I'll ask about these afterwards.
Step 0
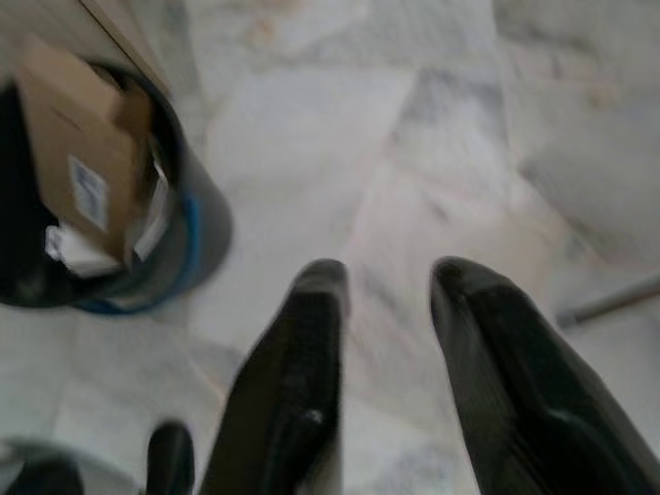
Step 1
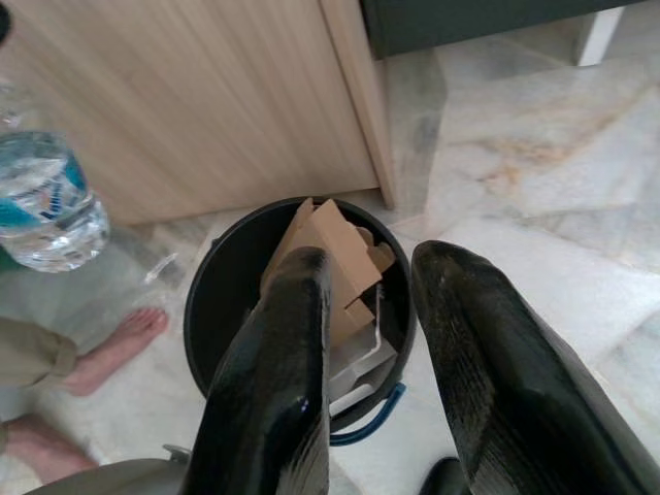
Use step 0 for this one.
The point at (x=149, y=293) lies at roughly 507 millimeters from the camera.
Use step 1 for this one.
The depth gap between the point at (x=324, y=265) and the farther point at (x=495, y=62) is 763 millimeters.
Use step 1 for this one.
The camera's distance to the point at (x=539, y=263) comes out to 697 millimeters.
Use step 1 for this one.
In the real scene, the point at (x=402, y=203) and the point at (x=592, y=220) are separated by 318 millimeters, point to point.
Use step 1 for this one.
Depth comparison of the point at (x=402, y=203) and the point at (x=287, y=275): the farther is the point at (x=402, y=203).
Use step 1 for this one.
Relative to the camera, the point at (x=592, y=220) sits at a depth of 695 millimeters.
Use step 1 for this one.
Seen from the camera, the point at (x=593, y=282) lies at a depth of 667 millimeters.
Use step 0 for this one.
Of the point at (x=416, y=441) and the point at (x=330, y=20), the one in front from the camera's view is the point at (x=416, y=441).
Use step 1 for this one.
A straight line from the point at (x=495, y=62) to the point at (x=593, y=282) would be 471 millimeters long.
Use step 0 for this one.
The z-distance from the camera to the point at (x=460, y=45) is 750 millimeters.
